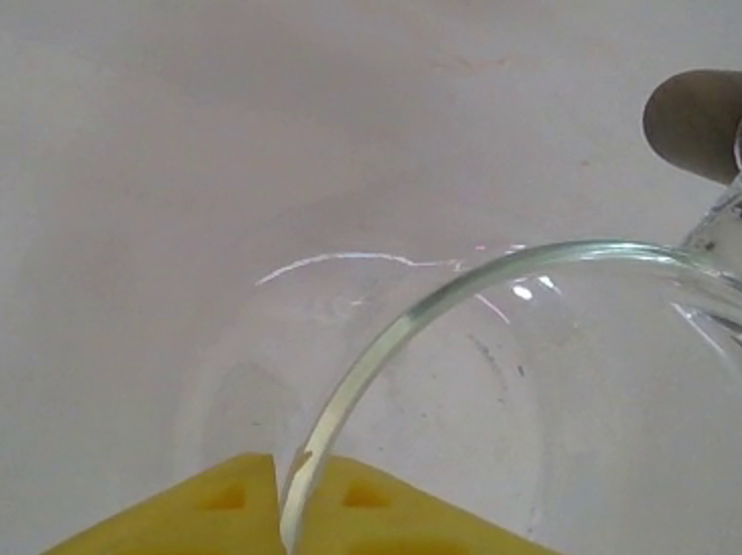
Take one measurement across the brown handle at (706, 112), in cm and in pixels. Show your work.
Real size ≈ 1.8 cm
Edges: (676, 164), (731, 72)
Apparent size = √((731 - 676)² + (164 - 72)²) = 107 px
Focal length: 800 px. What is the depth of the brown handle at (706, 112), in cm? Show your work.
Depth = focal length × real size / apparent size = 800 × 1.8 / 107 = 13.5 cm
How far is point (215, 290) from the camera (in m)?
0.221
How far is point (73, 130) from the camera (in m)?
0.216
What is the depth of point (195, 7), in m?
0.227
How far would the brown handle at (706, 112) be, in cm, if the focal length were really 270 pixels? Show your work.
Depth = focal length × real size / apparent size = 270 × 1.8 / 107 = 4.5 cm
